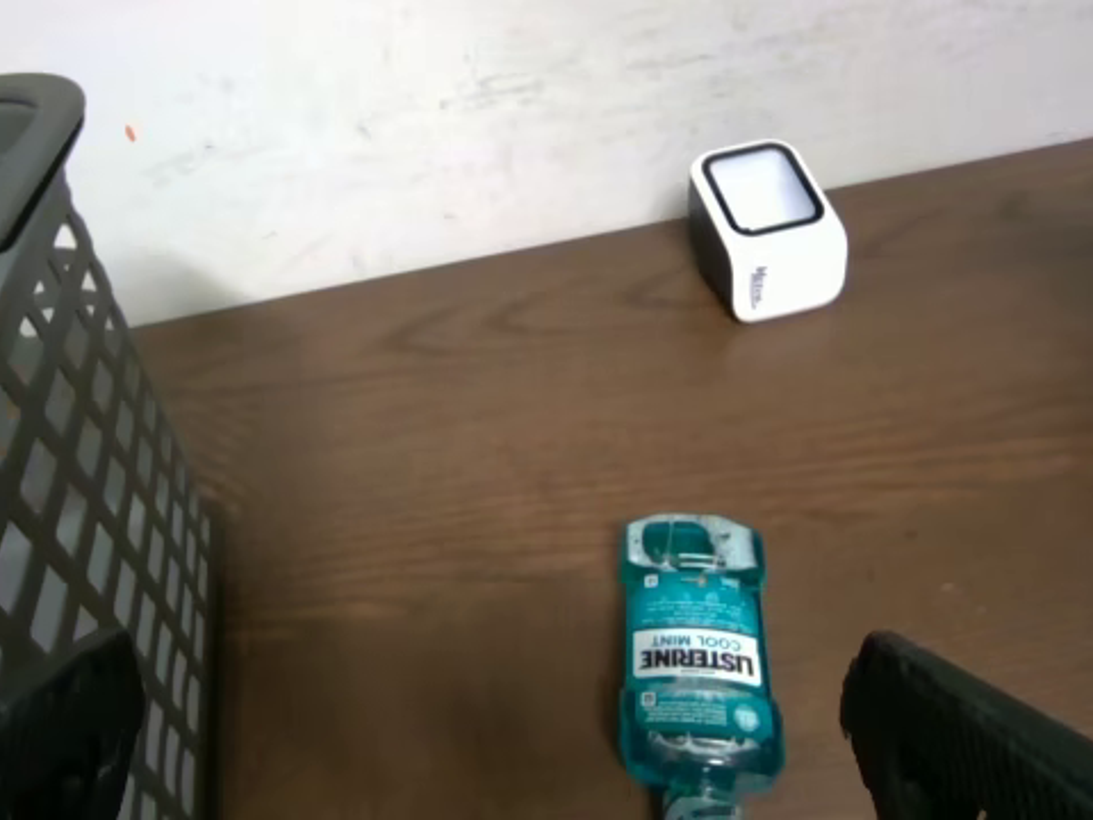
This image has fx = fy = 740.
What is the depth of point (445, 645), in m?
0.405
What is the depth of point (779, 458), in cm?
46.2
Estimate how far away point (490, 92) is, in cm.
58.0
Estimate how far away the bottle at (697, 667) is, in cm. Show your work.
True span: about 6.3 cm
Endpoints: (627, 667), (766, 667)
Apparent span = 766 - 627 = 139 px
Depth = focal length * true span / apparent span = 740 * 6.3 / 139 = 33.5 cm
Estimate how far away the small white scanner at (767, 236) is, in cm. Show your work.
True span: about 13.6 cm
Endpoints: (744, 143), (787, 313)
Apparent span = sqrt((787 - 744)^2 + (313 - 143)^2) = 175 px
Depth = focal length * true span / apparent span = 740 * 13.6 / 175 = 57.5 cm
